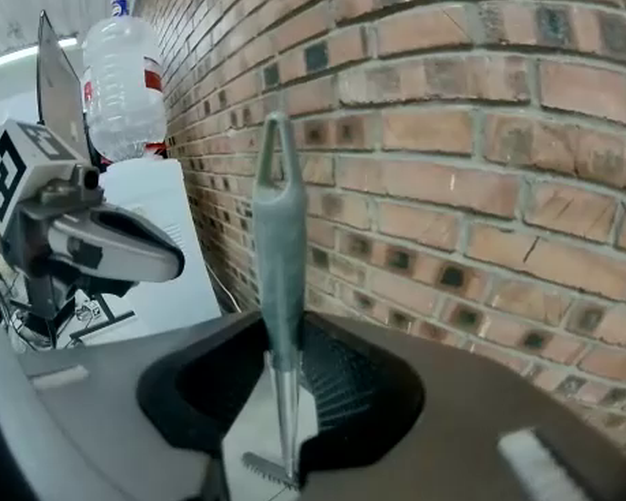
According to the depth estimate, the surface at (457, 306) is 10.7 inches from the camera.
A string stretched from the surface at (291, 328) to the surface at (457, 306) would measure 10.8 inches.
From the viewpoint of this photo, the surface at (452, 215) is 9.1 inches away.
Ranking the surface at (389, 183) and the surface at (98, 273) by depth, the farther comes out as the surface at (389, 183).
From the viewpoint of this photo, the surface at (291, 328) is 4.4 inches away.
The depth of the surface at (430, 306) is 11.9 inches.
